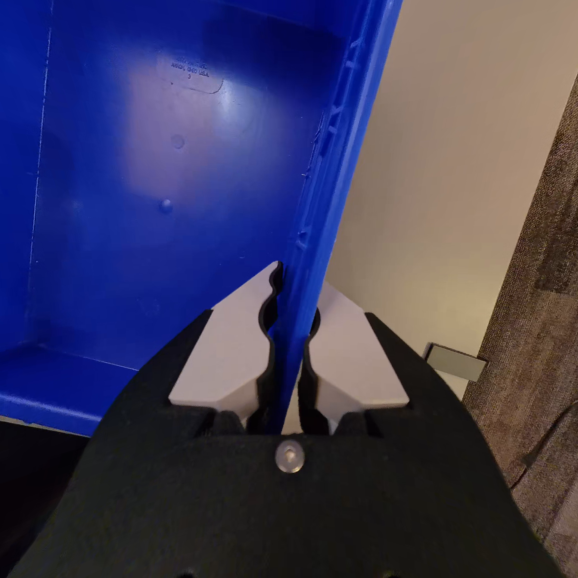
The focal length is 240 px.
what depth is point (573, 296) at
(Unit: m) Roughly 0.867m
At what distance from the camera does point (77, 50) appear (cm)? Roughly 15.7cm
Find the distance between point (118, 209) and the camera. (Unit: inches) Roughly 6.8in
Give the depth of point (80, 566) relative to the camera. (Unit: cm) Roughly 3.7cm
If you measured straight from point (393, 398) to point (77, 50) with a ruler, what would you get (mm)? Roughly 264mm
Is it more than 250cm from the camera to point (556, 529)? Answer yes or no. No
